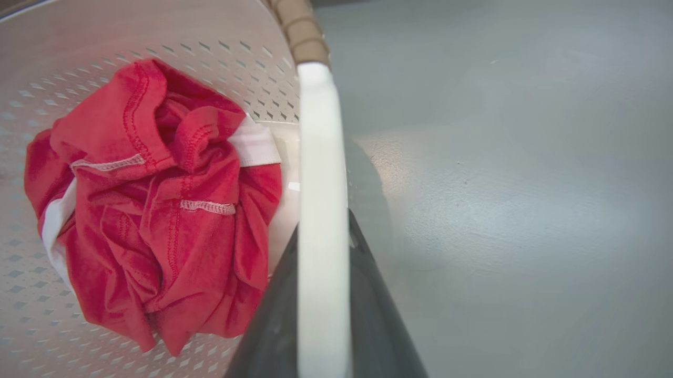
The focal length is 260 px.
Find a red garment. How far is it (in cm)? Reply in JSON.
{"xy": [166, 258], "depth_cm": 15.7}
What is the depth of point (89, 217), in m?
0.173
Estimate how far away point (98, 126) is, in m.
0.146
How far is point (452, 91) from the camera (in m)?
0.195
